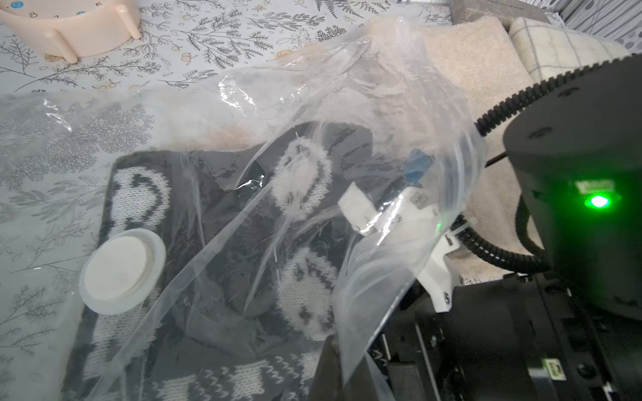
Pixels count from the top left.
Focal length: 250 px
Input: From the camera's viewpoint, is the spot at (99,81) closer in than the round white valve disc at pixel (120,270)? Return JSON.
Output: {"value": false}
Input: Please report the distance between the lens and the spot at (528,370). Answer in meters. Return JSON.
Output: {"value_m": 0.100}
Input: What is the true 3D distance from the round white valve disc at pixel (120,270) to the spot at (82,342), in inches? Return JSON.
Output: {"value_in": 2.2}
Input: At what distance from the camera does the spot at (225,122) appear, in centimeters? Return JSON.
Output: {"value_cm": 28.2}
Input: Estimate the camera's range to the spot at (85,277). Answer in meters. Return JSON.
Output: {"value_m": 0.199}
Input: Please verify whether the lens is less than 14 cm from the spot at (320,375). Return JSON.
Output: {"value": true}
